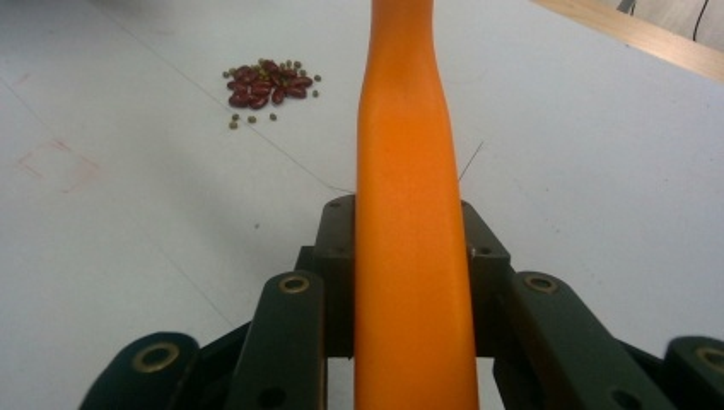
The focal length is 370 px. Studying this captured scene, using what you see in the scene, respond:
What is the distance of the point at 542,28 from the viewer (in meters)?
0.336

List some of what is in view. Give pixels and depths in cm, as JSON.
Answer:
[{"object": "beans", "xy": [268, 84], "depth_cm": 27.0}, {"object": "brush", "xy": [412, 197], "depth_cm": 8.3}]

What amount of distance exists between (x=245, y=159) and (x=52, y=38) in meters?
0.202

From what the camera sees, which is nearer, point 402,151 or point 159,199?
point 402,151

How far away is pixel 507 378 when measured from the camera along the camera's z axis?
0.072 metres

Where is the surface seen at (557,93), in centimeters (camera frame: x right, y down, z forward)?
(15.3, -8.7, 28.9)

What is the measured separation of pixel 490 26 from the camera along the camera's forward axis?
0.333m

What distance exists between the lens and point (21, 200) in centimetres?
20.9

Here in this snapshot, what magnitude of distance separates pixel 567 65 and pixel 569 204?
0.145m

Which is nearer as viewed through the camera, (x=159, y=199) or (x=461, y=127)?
(x=159, y=199)

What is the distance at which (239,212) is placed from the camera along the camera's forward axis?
0.214 meters

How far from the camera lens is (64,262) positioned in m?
0.192

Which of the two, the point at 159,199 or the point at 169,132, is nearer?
the point at 159,199

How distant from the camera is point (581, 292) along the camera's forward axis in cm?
20.0

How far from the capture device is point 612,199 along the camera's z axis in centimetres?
23.5

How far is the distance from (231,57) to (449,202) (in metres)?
0.264

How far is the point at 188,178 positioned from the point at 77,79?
0.130 metres

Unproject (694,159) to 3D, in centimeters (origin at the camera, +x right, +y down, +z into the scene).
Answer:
(23.2, -3.1, 25.7)
